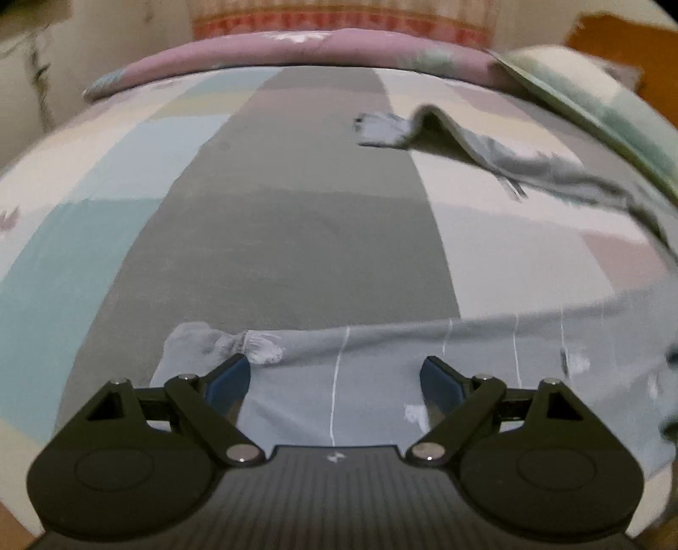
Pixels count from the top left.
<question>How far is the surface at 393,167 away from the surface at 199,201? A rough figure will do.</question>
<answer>7 inches</answer>
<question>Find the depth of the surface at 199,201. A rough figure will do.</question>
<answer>10 inches</answer>
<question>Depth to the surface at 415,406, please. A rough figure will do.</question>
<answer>6 inches</answer>
